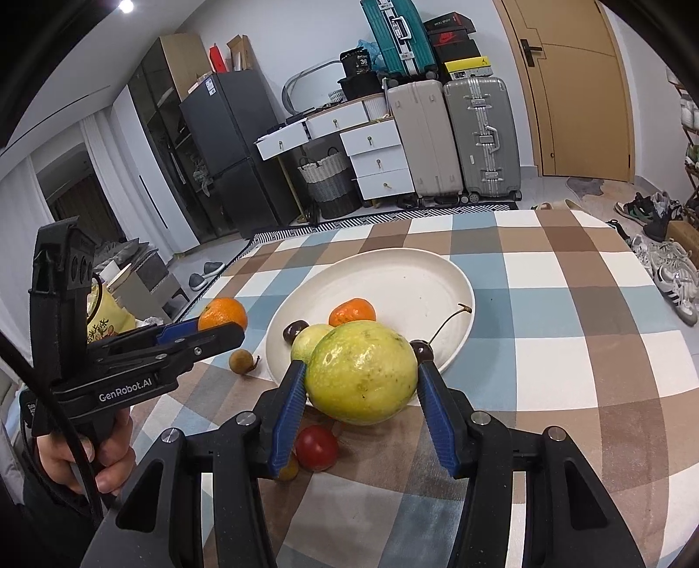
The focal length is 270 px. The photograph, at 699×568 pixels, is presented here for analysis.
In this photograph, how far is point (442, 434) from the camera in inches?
3.11

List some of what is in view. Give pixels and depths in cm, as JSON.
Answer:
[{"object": "red tomato", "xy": [316, 448], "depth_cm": 16.9}, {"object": "small brown fruit", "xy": [240, 361], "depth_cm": 27.2}, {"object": "big yellow-green fruit", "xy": [362, 378], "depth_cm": 10.7}]

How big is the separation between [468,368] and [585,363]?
0.106 metres

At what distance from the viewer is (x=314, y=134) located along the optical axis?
6.074 ft

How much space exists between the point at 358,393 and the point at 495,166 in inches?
84.32

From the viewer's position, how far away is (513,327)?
218 mm

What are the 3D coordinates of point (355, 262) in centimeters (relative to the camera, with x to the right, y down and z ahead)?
(-1.0, -5.1, 34.3)

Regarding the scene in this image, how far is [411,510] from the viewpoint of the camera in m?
0.134

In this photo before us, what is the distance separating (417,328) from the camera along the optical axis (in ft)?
0.834

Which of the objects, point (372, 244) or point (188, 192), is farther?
point (188, 192)

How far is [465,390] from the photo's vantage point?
19.1cm

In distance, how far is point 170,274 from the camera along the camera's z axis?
1730mm

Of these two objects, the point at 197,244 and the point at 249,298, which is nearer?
the point at 249,298

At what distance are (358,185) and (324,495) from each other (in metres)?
2.415

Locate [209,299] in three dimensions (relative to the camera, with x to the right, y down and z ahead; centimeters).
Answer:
(-31.1, -0.6, 47.8)

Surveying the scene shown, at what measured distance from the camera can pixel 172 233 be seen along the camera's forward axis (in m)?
3.247

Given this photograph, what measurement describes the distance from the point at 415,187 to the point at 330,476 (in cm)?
214.7
